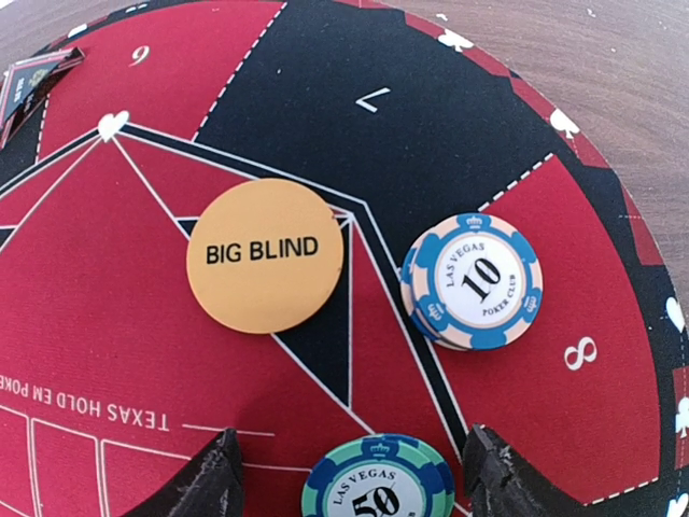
The surface at column 665, row 190 is at a depth of 12 cm.
The surface at column 129, row 394 is at a depth of 10 cm.
The surface at column 435, row 24 is at a depth of 14 cm.
